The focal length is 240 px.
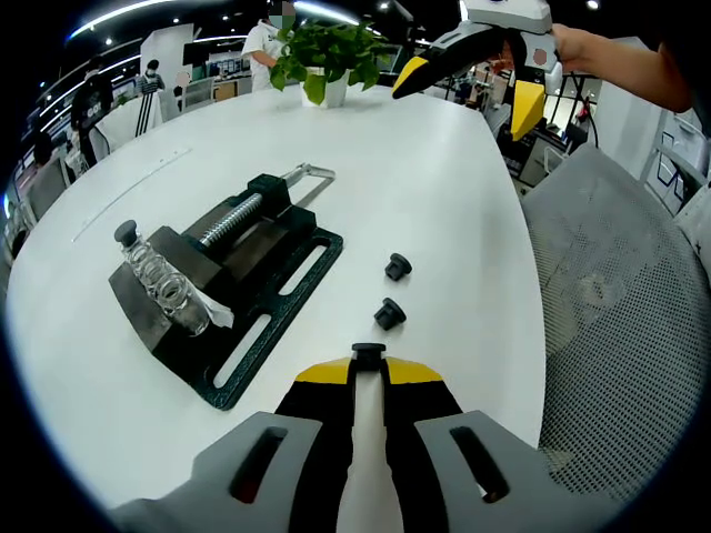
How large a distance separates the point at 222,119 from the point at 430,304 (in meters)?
0.718

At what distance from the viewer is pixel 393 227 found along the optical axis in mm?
215

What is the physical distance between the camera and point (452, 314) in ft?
0.505

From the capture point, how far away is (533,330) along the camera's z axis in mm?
149

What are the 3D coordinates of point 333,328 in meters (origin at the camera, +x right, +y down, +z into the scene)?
(-0.018, 0.042, 0.139)

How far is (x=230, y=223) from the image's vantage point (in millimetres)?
142

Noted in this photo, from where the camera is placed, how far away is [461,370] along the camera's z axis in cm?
12.5

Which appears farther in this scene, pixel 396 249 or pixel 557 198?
pixel 557 198

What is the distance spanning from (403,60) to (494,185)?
180.4 centimetres

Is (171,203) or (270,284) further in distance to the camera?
(171,203)

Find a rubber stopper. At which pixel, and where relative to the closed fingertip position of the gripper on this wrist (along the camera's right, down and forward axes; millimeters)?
(368, 353), offset (-1, -7, 6)

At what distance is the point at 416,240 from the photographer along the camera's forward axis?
20.5 cm

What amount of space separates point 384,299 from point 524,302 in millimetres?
130

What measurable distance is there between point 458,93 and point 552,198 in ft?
15.797

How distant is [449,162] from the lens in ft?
1.187

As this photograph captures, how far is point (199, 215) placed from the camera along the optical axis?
0.198m

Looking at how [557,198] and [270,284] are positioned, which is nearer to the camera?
[270,284]

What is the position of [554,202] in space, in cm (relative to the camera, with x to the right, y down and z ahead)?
(25.8, -7.6, 23.3)
